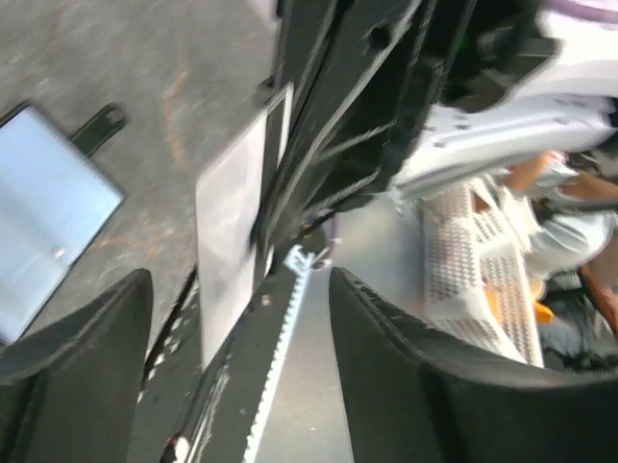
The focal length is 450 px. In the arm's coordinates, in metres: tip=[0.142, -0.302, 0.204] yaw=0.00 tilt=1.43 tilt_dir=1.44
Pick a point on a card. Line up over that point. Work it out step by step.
Card: pixel (228, 222)
Going straight down, the gripper lands at: (238, 278)
Gap right in the picture ≈ -0.021 m
Gap up in the picture ≈ 0.006 m
Picture right, in the arm's axes = (cos(yaw), sin(yaw)) = (cos(0.00), sin(0.00)) = (1.000, 0.000)
Picture up, in the arm's axes = (-sin(yaw), cos(yaw)) = (0.000, 1.000)
Move = gap right × picture right + gap up × picture up = -0.021 × (1.000, 0.000) + 0.006 × (0.000, 1.000) = (-0.021, 0.006) m
Goal = tip + move = (0.142, -0.302) + (-0.021, 0.006) = (0.121, -0.296) m
Length of the move = √((-0.021)² + 0.006²) = 0.022 m
Lined up before the move (within 0.02 m)? 0.022 ≥ 0.02, so no
